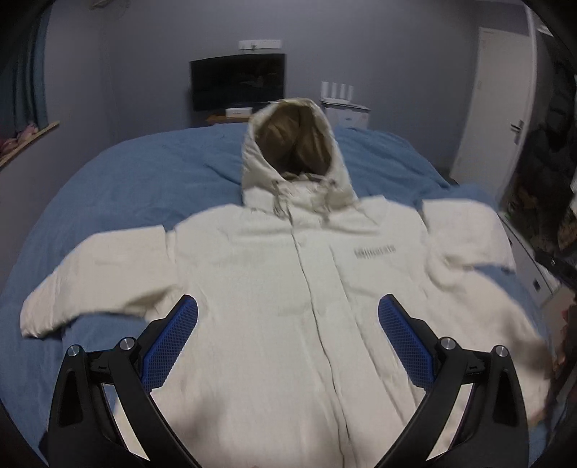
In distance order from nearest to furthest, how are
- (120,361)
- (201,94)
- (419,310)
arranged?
(120,361)
(419,310)
(201,94)

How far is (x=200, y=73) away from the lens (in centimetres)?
122.6

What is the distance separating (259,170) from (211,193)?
155 millimetres

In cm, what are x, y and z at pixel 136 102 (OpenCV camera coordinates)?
(-137.8, -121.5, 135.8)

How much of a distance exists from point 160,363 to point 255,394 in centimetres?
19.4

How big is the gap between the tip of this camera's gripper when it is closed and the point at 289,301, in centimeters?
19.9

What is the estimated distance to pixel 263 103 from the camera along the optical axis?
1.462 meters

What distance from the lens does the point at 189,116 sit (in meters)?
1.558

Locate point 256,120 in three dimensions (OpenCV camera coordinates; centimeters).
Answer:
(-7.6, -27.6, 46.9)

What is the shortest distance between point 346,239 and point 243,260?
0.641 ft

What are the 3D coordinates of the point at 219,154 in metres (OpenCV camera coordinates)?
(-0.240, -0.285, 0.703)

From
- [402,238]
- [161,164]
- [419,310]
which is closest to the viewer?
[419,310]

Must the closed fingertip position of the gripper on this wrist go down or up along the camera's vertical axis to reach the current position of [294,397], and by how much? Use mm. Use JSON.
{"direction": "down", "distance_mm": 150}

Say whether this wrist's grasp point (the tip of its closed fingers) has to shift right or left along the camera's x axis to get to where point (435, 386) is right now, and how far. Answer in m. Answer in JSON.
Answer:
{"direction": "right", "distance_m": 0.044}

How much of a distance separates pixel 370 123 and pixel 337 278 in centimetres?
178.7

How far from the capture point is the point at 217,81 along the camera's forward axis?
50.98 inches

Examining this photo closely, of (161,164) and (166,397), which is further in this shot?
(161,164)

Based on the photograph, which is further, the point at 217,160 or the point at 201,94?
the point at 201,94

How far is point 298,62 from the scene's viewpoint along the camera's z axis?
132.1 centimetres

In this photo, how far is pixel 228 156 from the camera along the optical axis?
688 mm

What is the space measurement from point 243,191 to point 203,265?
0.732ft

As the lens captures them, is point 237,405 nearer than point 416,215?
Yes

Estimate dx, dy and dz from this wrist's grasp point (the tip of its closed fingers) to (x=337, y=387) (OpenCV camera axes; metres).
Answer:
(0.057, 0.141, 0.080)

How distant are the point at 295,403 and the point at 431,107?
7.794 feet

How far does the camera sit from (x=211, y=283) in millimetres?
327

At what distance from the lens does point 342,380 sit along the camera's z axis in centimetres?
21.8

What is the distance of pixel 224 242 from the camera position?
1.318ft
